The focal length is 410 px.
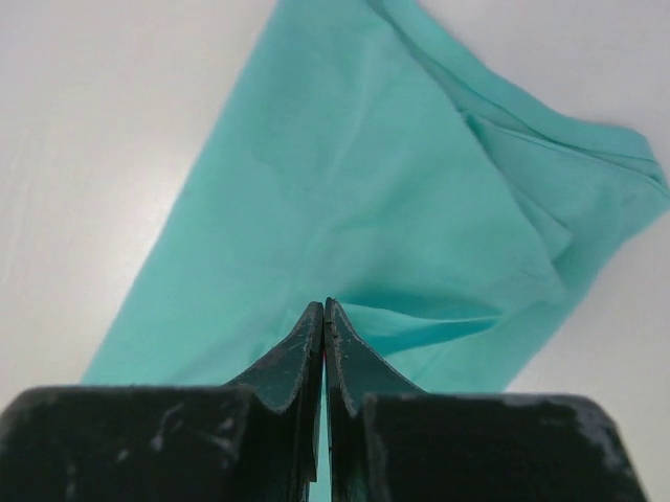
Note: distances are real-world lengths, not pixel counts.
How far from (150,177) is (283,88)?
0.097 m

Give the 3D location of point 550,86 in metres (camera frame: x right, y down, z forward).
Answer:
(0.113, -0.088, 0.213)

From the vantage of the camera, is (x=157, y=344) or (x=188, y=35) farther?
(x=157, y=344)

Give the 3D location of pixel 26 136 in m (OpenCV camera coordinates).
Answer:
(-0.194, -0.075, 0.256)

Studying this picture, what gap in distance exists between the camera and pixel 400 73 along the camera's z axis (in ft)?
0.727

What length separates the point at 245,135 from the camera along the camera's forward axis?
23.7 cm

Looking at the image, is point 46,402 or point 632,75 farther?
point 632,75

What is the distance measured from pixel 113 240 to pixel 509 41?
0.842 feet

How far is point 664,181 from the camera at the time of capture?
0.212 m

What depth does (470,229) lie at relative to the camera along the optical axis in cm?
22.8

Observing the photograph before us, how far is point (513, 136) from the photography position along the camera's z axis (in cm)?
21.8

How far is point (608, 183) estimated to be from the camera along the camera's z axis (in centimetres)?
21.5

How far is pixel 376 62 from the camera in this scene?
0.223 metres

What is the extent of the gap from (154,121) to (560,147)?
0.231 meters

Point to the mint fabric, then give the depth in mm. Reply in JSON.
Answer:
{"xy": [366, 188], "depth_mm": 233}

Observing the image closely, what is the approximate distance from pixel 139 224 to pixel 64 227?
2.09 inches

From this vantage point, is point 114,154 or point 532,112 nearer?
point 532,112

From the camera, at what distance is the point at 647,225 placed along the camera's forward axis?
0.708 feet
